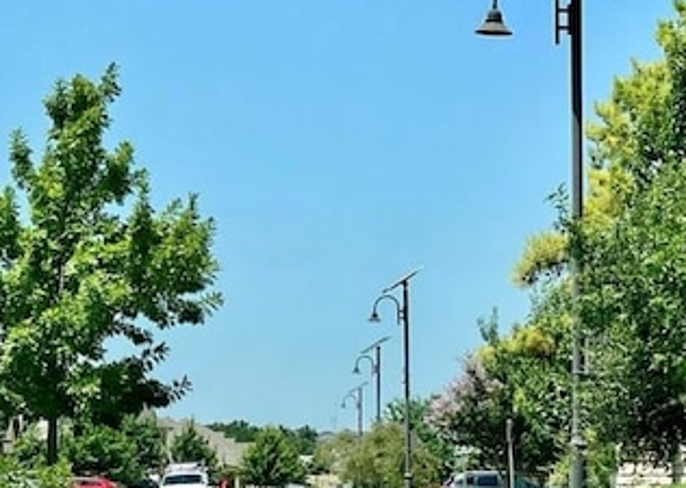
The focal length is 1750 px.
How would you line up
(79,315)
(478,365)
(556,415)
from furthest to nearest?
(478,365) → (556,415) → (79,315)

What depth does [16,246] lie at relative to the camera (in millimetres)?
27349

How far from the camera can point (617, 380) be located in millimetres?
24881

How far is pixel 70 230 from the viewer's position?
27.5 meters

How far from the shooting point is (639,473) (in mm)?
39618

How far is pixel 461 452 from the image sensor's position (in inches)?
2414

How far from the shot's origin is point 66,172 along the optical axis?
27580 mm

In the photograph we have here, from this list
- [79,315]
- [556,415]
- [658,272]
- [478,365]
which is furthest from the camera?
[478,365]

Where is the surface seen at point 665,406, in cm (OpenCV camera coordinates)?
(458, 231, 2495)

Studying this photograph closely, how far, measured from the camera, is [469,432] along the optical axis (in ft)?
183

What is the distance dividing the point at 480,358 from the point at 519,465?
5.85m

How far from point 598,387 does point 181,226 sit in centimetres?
719

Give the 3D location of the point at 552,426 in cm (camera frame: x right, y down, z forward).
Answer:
(526, 458, 4401)

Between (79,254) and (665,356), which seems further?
(79,254)

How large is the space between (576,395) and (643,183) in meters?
4.19

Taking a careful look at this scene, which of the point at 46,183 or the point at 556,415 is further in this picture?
the point at 556,415

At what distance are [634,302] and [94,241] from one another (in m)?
9.22

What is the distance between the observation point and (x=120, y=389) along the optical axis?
2752cm

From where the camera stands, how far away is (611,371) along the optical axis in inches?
983

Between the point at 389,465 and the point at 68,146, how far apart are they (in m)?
52.4

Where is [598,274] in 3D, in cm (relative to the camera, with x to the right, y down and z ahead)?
(338, 41, 2334)

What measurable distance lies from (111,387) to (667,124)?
992 cm

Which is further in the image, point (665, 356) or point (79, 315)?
point (79, 315)
